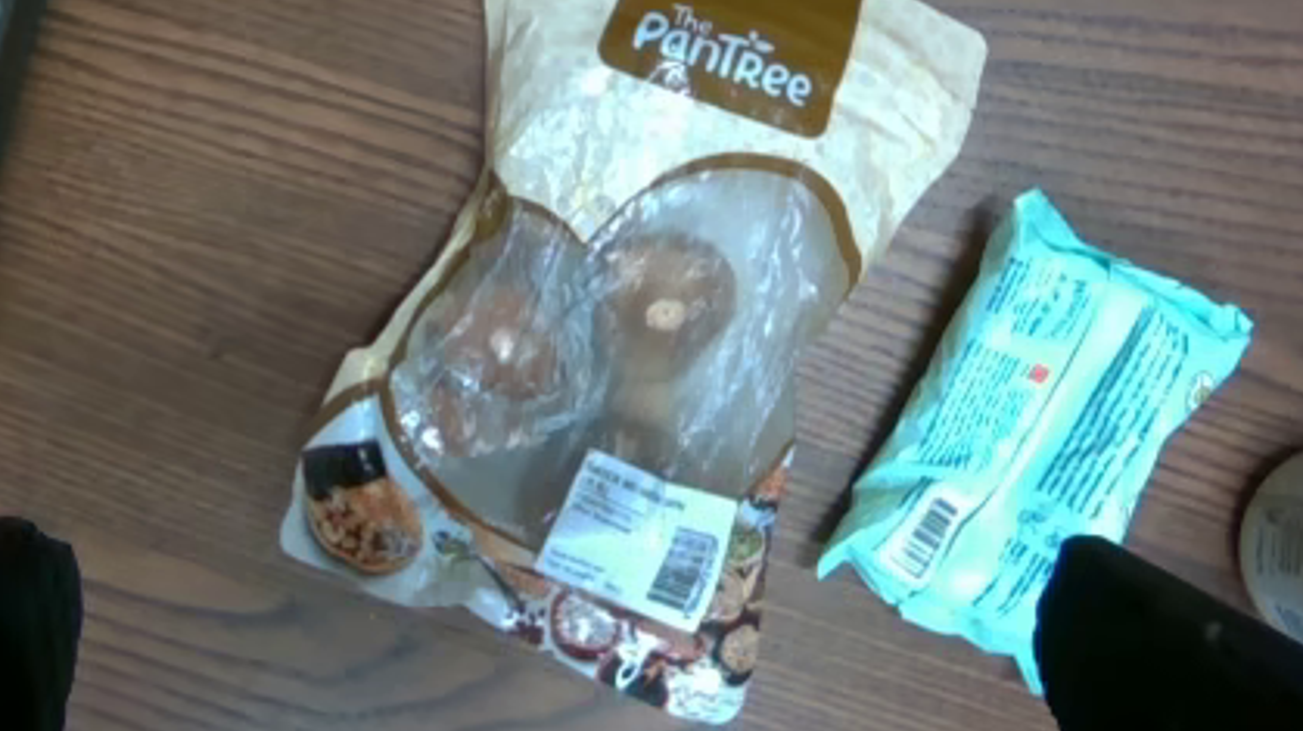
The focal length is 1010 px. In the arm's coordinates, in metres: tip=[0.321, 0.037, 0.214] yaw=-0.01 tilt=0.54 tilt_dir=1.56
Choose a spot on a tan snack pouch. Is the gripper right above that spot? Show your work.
Tan snack pouch: at (539, 471)
Where the gripper would land: (544, 399)
Error right in the image ≈ -0.001 m
Error up in the image ≈ -0.020 m
Image right, in the arm's axes = (cos(yaw), sin(yaw)) = (cos(-0.01), sin(-0.01)) = (1.000, -0.010)
Image up, in the arm's axes = (-sin(yaw), cos(yaw)) = (0.010, 1.000)
Move = error right × image right + error up × image up = -0.001 × (1.000, -0.010) + (-0.020) × (0.010, 1.000) = (-0.001, -0.020) m
Goal = tip + move = (0.321, 0.037) + (-0.001, -0.020) = (0.320, 0.017) m
Length of the move = √((-0.001)² + (-0.020)²) = 0.02002 m
Lined up (within 0.02 m)? 0.02002 ≥ 0.02, so no
